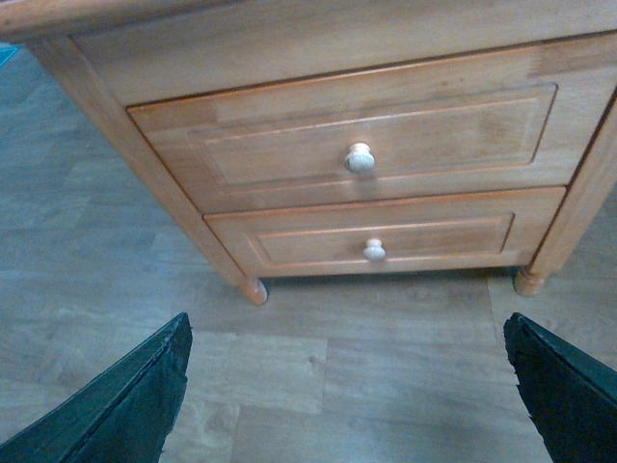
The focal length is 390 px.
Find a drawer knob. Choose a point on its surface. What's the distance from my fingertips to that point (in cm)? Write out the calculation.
Where the fingertips would meet: pixel (339, 322), depth ≈ 10.0 cm
Drawer knob: pixel (359, 161), depth ≈ 32.0 cm
Ahead = object depth - fingertip depth = 32.0 - 10.0 = 22.0 cm
Right of the fingertips ≈ 3.4 cm
Down from the fingertips ≈ -8.5 cm
Straight-line distance = √(ahead² + right² + down²) = √(22.0² + 3.4² + (-8.5)²) = 23.8 cm
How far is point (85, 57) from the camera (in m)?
0.277
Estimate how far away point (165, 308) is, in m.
0.691
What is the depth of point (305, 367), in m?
0.572
